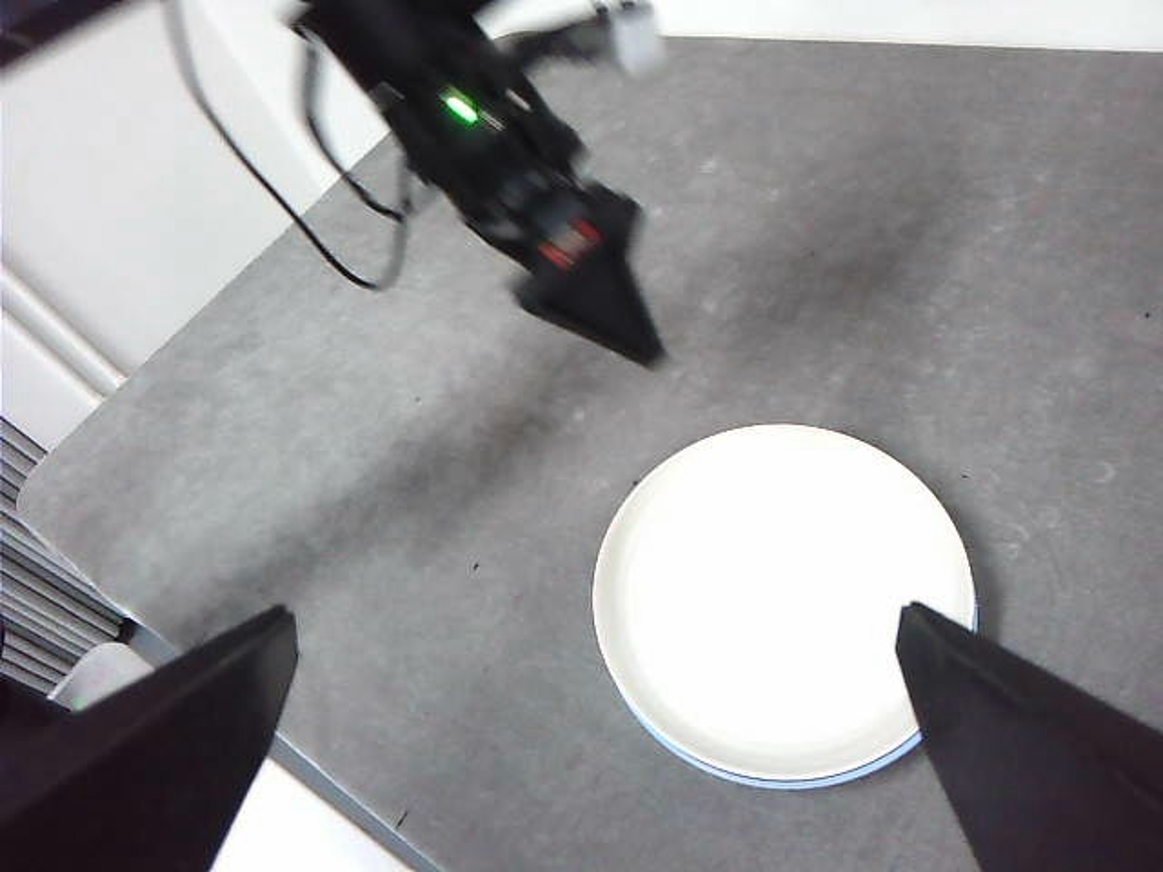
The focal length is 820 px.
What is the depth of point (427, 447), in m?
0.63
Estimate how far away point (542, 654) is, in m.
0.50
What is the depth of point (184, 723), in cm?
9.5
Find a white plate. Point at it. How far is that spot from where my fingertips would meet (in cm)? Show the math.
Where the fingertips would meet: pixel (602, 630), depth ≈ 12.3 cm
White plate: pixel (760, 564), depth ≈ 48.3 cm
Forward = object depth − fingertip depth = 48.3 − 12.3 = 36.0 cm
Right of the fingertips ≈ 9.6 cm
Down from the fingertips ≈ 4.7 cm
Straight-line distance = √(forward² + right² + down²) = √(36.0² + 9.6² + 4.7²) = 37.6 cm
